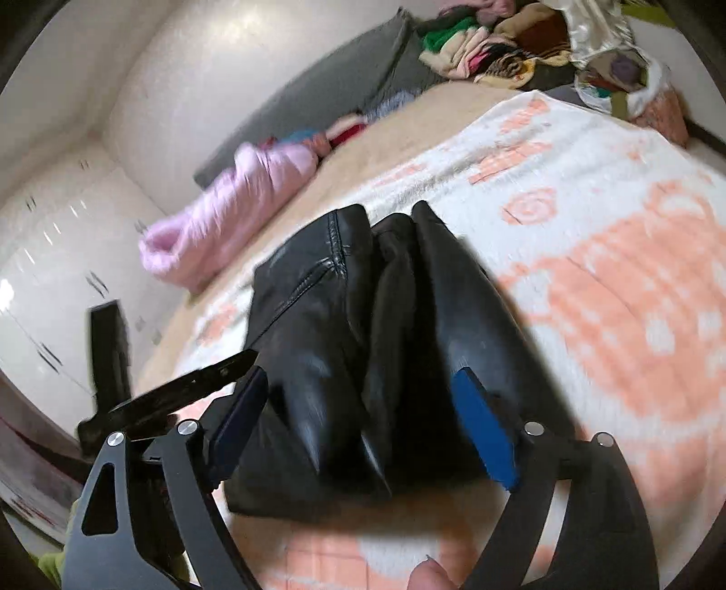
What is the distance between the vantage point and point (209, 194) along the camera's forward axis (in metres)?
1.003

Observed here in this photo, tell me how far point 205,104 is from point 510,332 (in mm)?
2653

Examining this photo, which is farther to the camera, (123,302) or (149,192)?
(149,192)

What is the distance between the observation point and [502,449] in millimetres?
65

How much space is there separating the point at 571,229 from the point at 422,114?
959 mm

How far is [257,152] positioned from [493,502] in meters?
1.327

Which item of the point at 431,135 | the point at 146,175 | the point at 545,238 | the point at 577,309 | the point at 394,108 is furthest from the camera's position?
the point at 146,175

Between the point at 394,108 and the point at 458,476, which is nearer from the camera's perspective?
the point at 458,476

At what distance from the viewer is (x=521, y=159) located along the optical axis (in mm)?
312

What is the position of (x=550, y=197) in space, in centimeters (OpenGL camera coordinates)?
(20.7, 11.0, -23.9)

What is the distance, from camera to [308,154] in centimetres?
126.8

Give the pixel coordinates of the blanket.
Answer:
(613, 282)

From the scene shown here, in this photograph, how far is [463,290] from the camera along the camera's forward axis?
0.175 metres

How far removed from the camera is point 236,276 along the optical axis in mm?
864

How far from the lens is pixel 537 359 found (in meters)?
0.157

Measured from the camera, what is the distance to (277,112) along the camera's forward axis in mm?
1649

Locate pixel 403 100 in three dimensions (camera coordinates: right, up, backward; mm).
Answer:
(256, 1206, -1384)

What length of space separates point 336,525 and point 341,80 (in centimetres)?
209.8
